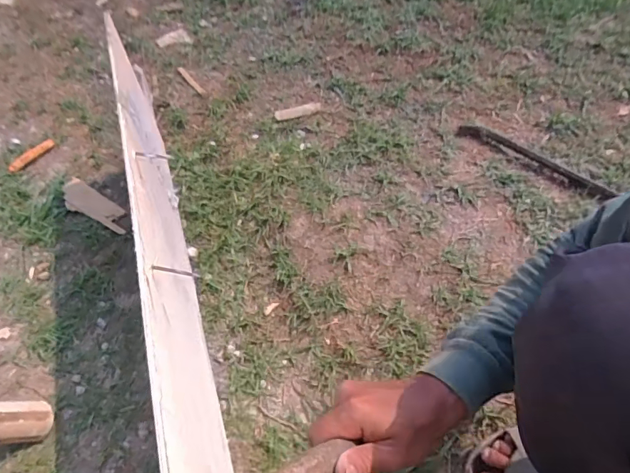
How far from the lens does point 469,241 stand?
0.710 metres

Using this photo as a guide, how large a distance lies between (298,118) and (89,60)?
698 millimetres

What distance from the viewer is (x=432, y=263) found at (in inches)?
27.16

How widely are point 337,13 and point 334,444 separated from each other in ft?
3.486

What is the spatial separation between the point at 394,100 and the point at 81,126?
74.2cm

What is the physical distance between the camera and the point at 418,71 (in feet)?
3.133

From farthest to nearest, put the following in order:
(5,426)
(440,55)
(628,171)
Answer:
1. (440,55)
2. (628,171)
3. (5,426)

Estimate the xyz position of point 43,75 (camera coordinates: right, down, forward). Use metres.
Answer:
(-0.744, -0.442, 1.131)

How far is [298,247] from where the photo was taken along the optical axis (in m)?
0.755

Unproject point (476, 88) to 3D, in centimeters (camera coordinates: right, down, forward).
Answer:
(32.7, -30.3, 92.2)

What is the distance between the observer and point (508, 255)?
0.695m

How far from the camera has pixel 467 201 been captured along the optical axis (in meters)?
0.755

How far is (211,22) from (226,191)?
0.650 metres

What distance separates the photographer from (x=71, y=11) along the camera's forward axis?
135.4 cm

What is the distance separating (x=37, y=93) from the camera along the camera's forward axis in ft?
3.558

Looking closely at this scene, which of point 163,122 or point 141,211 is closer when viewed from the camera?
point 141,211

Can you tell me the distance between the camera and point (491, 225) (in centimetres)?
72.9

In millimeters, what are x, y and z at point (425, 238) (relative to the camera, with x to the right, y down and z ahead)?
(176, 3, 717)

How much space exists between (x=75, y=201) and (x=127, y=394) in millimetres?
438

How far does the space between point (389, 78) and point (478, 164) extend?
0.296 meters

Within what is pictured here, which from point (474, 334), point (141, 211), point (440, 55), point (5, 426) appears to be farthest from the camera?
point (440, 55)

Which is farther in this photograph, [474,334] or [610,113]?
[610,113]

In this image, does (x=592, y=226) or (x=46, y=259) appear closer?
(x=592, y=226)
